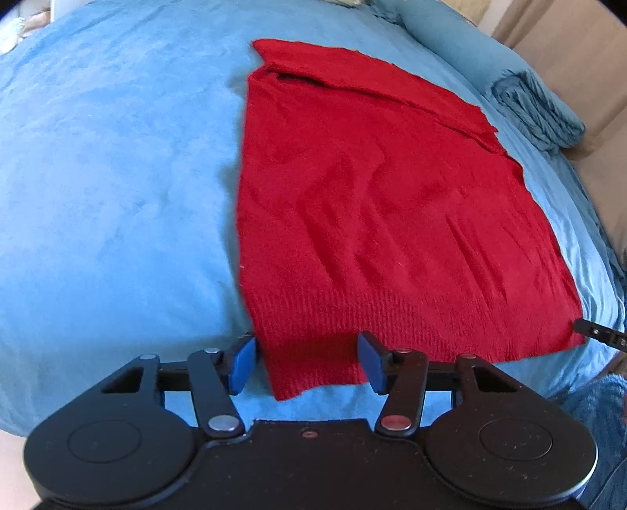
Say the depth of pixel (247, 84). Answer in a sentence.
Relative to the camera, pixel (247, 84) sits at a depth of 285 mm.
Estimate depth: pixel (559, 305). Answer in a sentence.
The depth of pixel (559, 305) is 269 mm.
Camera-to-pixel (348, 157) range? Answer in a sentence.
The camera's distance to pixel (348, 157) comes out to 251 mm.
